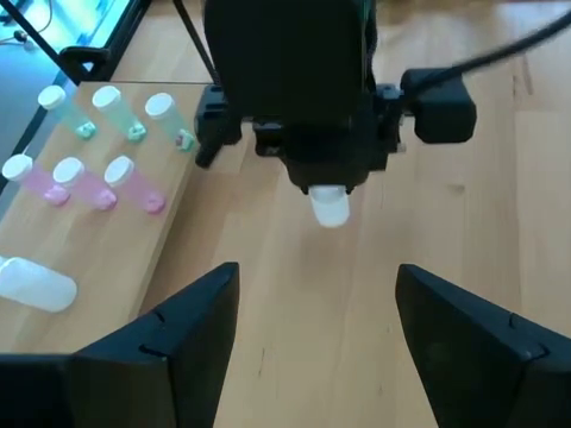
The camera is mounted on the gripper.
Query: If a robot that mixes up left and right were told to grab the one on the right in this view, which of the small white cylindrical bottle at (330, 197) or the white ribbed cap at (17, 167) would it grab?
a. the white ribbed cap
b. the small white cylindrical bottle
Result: a
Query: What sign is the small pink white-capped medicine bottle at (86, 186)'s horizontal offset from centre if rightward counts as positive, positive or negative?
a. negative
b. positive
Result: a
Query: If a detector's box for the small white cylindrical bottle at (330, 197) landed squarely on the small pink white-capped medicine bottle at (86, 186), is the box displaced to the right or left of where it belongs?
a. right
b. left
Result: b
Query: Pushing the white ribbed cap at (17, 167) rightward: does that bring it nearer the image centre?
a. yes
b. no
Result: a
